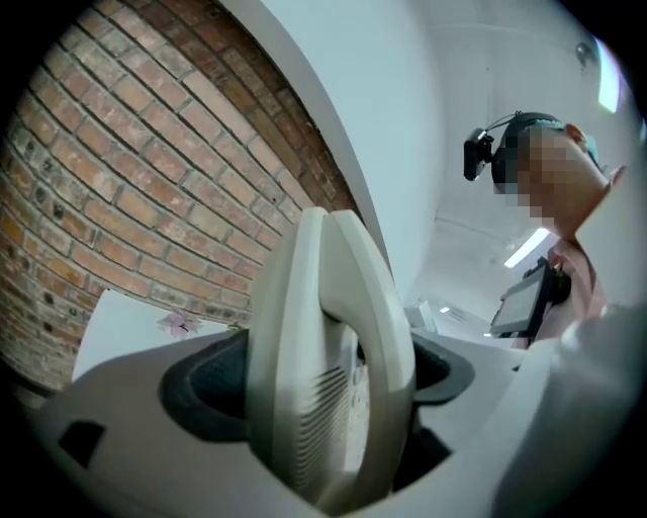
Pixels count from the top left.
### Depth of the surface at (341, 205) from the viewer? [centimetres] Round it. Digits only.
65

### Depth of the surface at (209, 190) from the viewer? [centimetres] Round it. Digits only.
30

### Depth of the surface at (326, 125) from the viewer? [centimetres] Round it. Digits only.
35

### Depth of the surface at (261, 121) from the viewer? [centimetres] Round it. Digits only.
30

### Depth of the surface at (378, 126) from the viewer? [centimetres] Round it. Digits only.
41

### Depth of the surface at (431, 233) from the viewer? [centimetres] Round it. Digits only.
217

